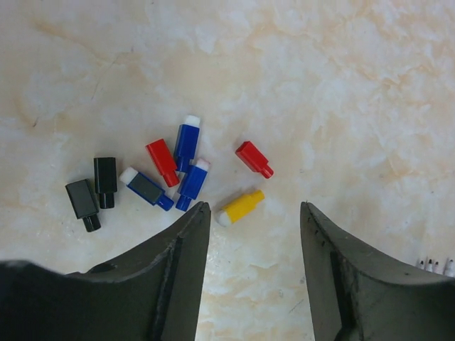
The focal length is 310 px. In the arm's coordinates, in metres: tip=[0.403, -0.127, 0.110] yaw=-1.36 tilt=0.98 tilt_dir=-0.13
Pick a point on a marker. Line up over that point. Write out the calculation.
Marker: at (133, 177)
Spot straight below the gripper: (198, 199)
Offset right in the picture ≈ -0.048 m
Offset up in the picture ≈ 0.015 m
Picture right, in the arm's axes = (cos(yaw), sin(yaw)) = (cos(-1.36), sin(-1.36)) = (0.209, -0.978)
Picture up, in the arm's axes = (-sin(yaw), cos(yaw)) = (0.978, 0.209)
Move = offset right × picture right + offset up × picture up = -0.048 × (0.209, -0.978) + 0.015 × (0.978, 0.209) = (0.005, 0.050) m
Goal = tip + move = (0.403, -0.127) + (0.005, 0.050) = (0.408, -0.077) m
Length of the move = √(0.005² + 0.050²) = 0.050 m
Lined up already (within 0.02 m)? 0.050 ≥ 0.02, so no
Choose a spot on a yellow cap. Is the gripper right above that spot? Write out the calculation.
Yellow cap: at (242, 206)
Spot straight below the gripper: (198, 199)
Offset right in the picture ≈ 0.032 m
Offset up in the picture ≈ -0.006 m
Picture right, in the arm's axes = (cos(yaw), sin(yaw)) = (cos(-1.36), sin(-1.36)) = (0.209, -0.978)
Picture up, in the arm's axes = (-sin(yaw), cos(yaw)) = (0.978, 0.209)
Move = offset right × picture right + offset up × picture up = 0.032 × (0.209, -0.978) + (-0.006) × (0.978, 0.209) = (0.001, -0.033) m
Goal = tip + move = (0.403, -0.127) + (0.001, -0.033) = (0.404, -0.160) m
Length of the move = √(0.001² + (-0.033)²) = 0.033 m
Lined up (within 0.02 m)? 0.033 ≥ 0.02, so no
